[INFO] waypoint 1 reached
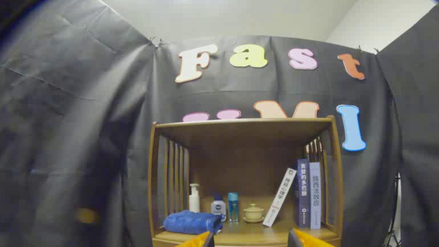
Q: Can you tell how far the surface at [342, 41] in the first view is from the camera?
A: 159.4 cm
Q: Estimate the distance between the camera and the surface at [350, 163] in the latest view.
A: 77.5 cm
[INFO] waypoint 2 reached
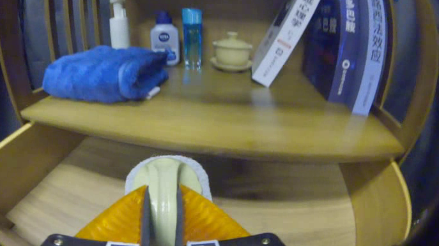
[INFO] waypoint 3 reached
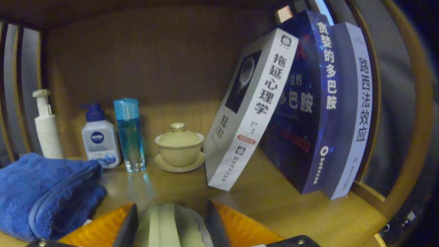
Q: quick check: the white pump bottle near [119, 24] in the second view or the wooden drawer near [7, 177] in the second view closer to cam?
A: the wooden drawer
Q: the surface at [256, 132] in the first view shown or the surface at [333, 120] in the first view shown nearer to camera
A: the surface at [333, 120] in the first view shown
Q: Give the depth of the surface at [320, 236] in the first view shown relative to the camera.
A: 35.9 cm
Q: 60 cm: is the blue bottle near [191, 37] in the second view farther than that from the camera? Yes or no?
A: no
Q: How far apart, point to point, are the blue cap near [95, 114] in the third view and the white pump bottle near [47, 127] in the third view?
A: 9.7 cm
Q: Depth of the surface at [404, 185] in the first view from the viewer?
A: 63.6 cm
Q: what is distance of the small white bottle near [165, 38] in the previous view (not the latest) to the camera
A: 38.5 cm
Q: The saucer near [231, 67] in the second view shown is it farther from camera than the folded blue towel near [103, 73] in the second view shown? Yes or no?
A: yes
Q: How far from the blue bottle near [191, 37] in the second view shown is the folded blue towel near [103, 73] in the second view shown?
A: 21.7 cm
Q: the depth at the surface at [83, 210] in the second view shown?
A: 20.8 cm
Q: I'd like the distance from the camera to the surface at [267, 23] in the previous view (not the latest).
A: 42.0 cm
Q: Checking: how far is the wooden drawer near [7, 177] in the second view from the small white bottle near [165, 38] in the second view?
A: 40.7 cm
